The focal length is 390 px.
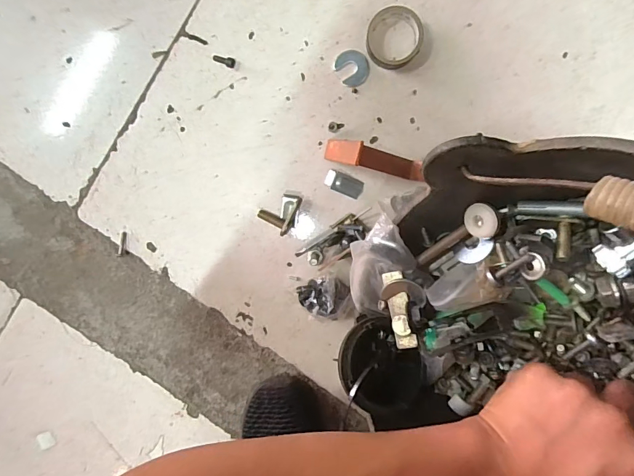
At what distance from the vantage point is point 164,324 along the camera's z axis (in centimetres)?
46.3

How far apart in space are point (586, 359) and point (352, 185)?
0.819ft

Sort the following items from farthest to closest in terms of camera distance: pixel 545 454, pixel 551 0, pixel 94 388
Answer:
pixel 94 388
pixel 551 0
pixel 545 454

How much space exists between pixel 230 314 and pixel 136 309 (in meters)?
0.115

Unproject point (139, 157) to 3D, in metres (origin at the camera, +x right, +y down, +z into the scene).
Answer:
(-0.195, -0.088, 0.424)

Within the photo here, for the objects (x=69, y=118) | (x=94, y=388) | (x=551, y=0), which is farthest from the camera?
(x=94, y=388)

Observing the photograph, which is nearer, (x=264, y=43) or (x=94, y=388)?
(x=264, y=43)

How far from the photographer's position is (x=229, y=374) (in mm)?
470

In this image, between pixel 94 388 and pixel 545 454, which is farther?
pixel 94 388

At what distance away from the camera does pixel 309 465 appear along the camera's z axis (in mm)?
249

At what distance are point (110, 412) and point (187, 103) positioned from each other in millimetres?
392

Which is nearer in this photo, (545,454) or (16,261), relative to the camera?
(545,454)

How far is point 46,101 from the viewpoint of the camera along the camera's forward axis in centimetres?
42.7

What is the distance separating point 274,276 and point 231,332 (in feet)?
0.276

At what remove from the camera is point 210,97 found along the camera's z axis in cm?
41.1

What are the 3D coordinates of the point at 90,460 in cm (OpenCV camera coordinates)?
(-30.3, 29.5, 52.2)

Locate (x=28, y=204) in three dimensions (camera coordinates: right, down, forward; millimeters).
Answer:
(-340, -40, 454)

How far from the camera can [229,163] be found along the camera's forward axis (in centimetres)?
42.1

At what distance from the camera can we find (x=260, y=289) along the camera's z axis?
0.446 metres

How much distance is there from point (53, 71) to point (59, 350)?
0.325 meters

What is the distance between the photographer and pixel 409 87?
40.0 cm

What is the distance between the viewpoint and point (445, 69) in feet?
1.289

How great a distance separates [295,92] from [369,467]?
340 millimetres
